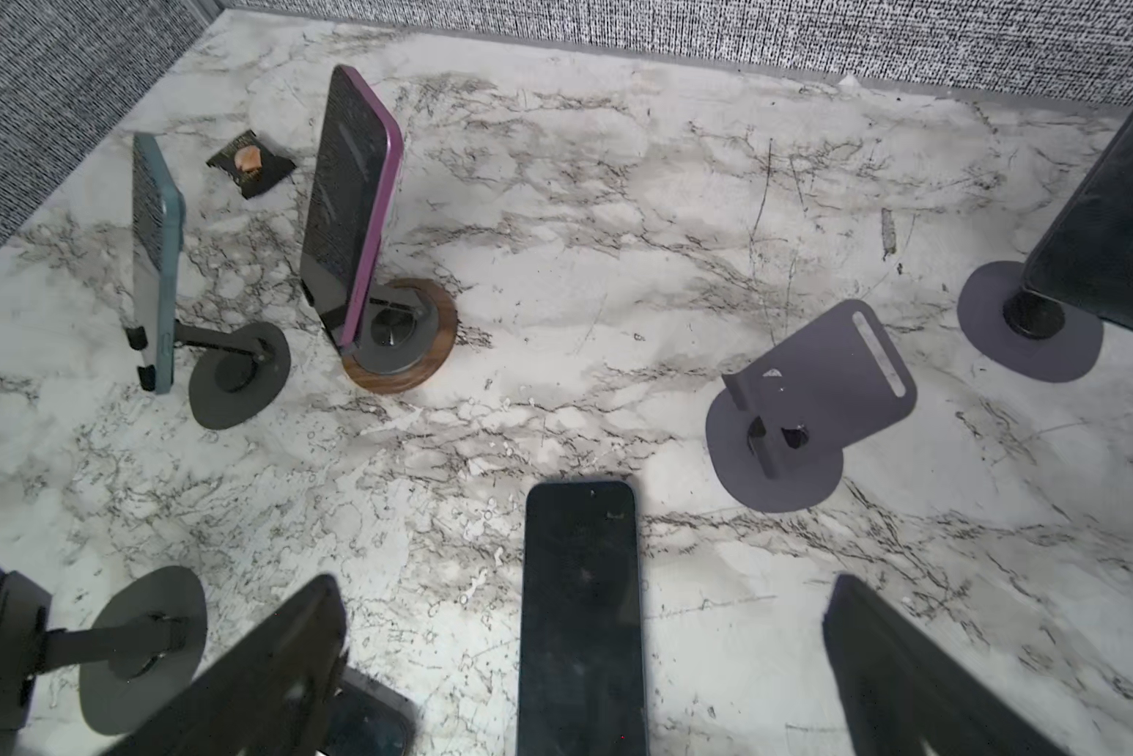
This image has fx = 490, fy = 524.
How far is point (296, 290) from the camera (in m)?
0.441
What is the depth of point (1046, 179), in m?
0.390
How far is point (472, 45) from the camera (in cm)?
57.4
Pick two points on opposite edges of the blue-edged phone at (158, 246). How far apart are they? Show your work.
True size ≈ 14.7 cm
Edges: (158, 147), (158, 392)
Size in pixels = 392 - 147 = 245 px
